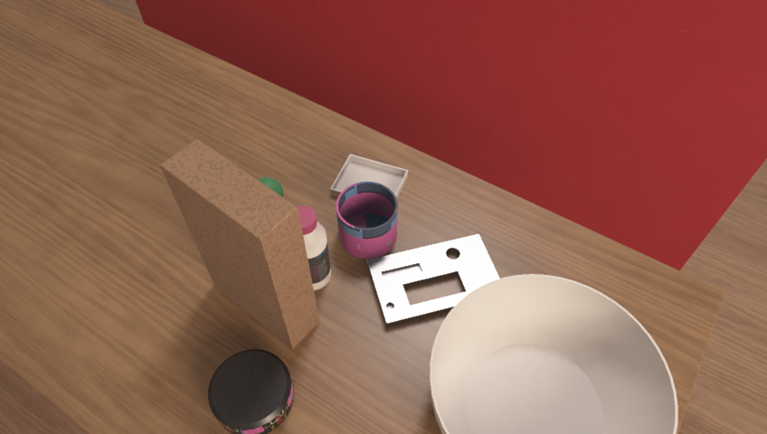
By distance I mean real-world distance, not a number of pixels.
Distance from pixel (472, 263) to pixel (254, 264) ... 287 mm
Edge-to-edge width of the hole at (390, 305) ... 10 mm
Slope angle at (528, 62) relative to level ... 90 deg
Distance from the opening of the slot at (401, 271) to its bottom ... 6 mm
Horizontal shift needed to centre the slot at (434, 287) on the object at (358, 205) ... 118 mm
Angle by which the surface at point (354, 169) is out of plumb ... 90 deg
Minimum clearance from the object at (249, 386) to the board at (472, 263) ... 121 mm
